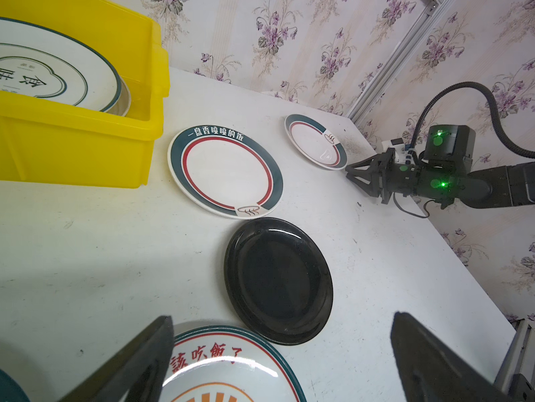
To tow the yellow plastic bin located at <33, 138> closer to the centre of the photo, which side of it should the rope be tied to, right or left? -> right
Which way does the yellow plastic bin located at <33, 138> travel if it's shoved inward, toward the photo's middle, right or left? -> right
